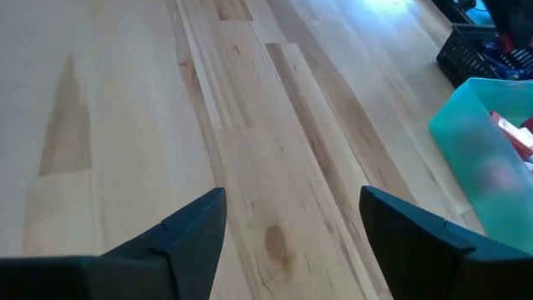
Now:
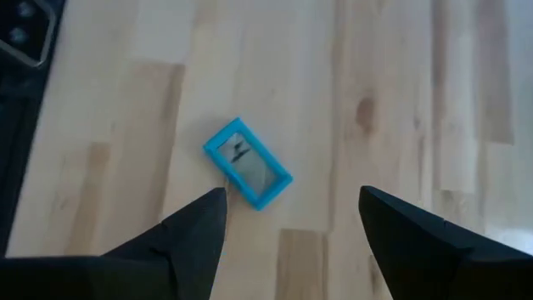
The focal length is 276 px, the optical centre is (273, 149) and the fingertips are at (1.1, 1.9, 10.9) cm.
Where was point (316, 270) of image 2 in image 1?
out of view
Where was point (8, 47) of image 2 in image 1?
out of view
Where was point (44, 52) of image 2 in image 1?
out of view
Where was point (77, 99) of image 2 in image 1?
out of view
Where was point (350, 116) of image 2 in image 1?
[261, 254]
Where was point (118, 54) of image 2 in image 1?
out of view
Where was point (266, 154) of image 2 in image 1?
out of view
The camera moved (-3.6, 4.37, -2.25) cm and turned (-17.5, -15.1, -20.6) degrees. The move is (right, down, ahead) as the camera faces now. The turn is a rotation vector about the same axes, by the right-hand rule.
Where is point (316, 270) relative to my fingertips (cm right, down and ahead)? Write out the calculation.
In image 1: out of view, so can't triangulate
Depth by eye ≈ 21.3 cm
Right of the camera = (x - centre x) * depth / focal length = (316 - 273) * 21.3 / 276 = 3.3 cm
Down from the camera = (y - centre y) * depth / focal length = (270 - 149) * 21.3 / 276 = 9.3 cm
Offset = (right, down, depth) - fingertips = (3.3, 9.3, 21.3) - (1.1, 1.9, 10.9) = (2.2, 7.4, 10.4) cm
Would the fingertips close on that exact spot? no
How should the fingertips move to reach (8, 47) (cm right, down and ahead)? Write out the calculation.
In image 1: out of view, so can't triangulate
Depth by eye ≈ 16.9 cm
Right of the camera ≈ -16.4 cm
Down from the camera ≈ -6.3 cm
Offset = (right, down, depth) - fingertips = (-16.4, -6.3, 16.9) - (1.1, 1.9, 10.9) = (-17.5, -8.2, 6.0) cm
Would the fingertips close on that exact spot? no
